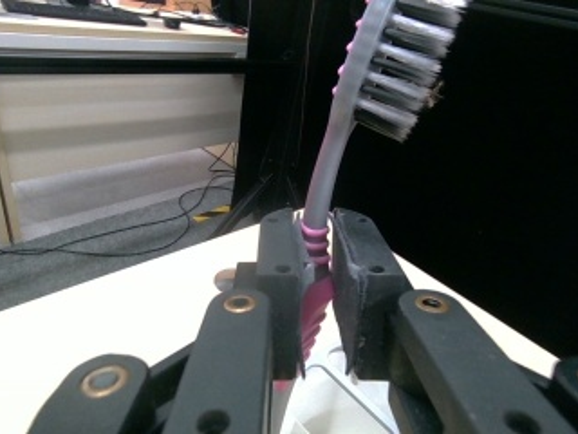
Query: What margin of depth does the point at x=219, y=286 have over the point at x=83, y=310? Reply in plain English.
Result: Behind the point at x=83, y=310, at a greater camera distance, sits the point at x=219, y=286, by 2.7 inches.
